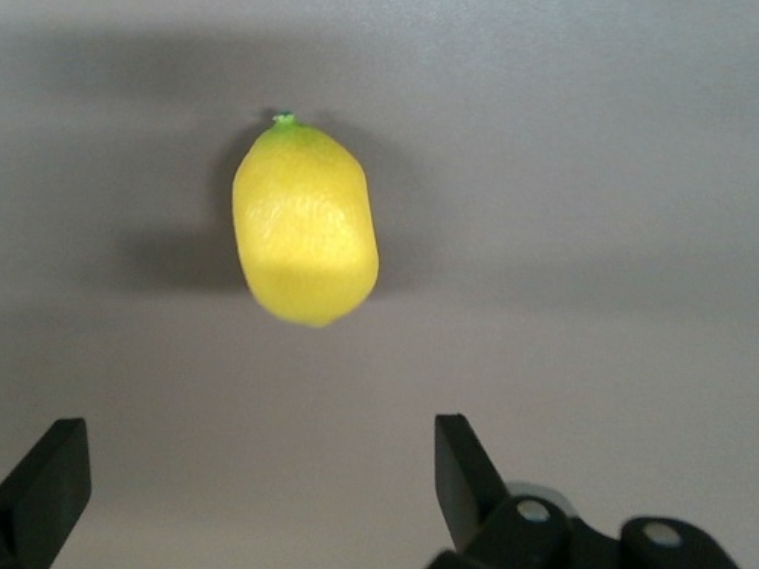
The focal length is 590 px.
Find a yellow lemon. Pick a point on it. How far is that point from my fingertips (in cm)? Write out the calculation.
Where the fingertips would meet: pixel (263, 423), depth ~ 16.4 cm
Yellow lemon: pixel (306, 224), depth ~ 22.7 cm
Forward = object depth - fingertip depth = 22.7 - 16.4 = 6.3 cm
Right of the fingertips ~ 1.3 cm
Down from the fingertips ~ -5.4 cm
Distance = sqrt(forward**2 + right**2 + down**2) = sqrt(6.3**2 + 1.3**2 + (-5.4)**2) = 8.4 cm
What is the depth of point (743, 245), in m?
0.273
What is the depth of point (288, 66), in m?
0.256
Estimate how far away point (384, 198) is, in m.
0.274
